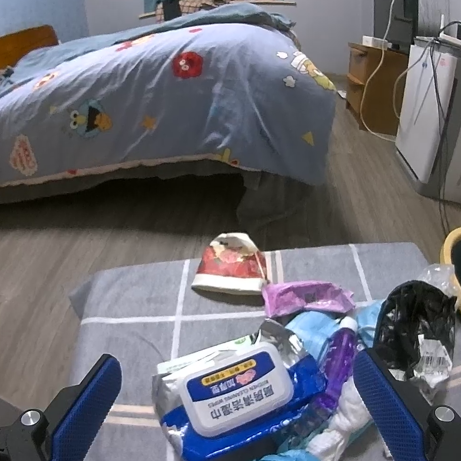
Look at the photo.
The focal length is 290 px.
(1) Starting at the crushed red floral paper cup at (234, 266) in the picture, which horizontal direction leads toward the white lid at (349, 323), right or left?
Solution: right
(2) Of two statements, 'the white lid is left of the centre' and 'the white lid is right of the centre', which is false, the second or the first?
Solution: the first
